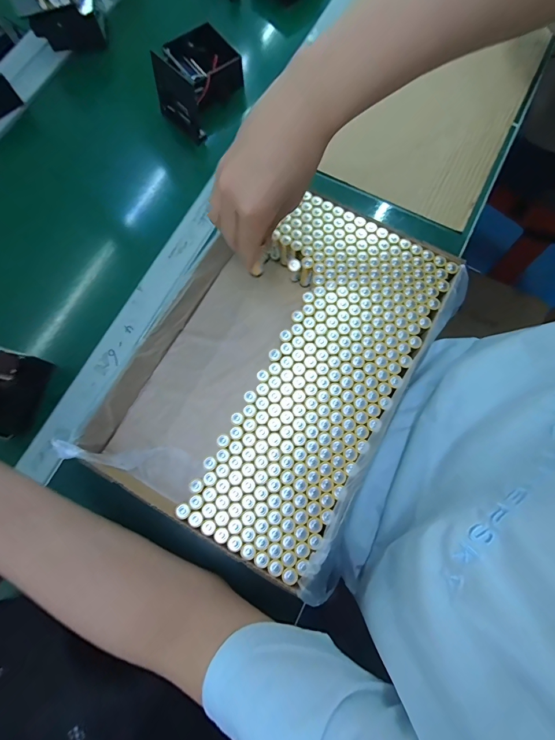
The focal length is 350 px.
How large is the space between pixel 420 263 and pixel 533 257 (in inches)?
30.12

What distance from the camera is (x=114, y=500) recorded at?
1.252 feet

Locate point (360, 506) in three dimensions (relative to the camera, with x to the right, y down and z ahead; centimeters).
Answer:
(10.4, 17.1, 43.4)

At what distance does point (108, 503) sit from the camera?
0.38m

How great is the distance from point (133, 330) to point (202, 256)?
0.12 meters

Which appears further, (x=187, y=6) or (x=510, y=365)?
(x=187, y=6)

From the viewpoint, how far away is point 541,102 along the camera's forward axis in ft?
2.05

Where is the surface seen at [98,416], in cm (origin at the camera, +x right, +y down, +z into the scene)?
(-17.9, 4.7, 34.8)

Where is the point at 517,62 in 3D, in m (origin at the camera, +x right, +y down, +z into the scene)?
(0.333, -0.426, 0.481)

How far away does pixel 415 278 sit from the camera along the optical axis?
0.38 metres

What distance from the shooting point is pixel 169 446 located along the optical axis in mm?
384

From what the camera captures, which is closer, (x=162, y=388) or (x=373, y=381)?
(x=373, y=381)

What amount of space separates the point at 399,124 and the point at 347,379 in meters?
0.39

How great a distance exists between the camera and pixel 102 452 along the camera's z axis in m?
0.38

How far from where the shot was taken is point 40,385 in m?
0.39

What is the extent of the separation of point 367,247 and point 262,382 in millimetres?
192

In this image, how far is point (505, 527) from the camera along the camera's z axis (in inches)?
9.12

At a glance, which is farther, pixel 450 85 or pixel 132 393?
pixel 450 85

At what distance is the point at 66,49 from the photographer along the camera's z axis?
0.53m

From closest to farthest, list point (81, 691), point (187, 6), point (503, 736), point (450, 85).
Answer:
point (503, 736) → point (81, 691) → point (450, 85) → point (187, 6)

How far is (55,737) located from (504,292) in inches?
44.85

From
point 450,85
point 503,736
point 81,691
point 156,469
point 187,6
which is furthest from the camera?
point 187,6

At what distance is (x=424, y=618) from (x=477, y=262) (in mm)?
1299
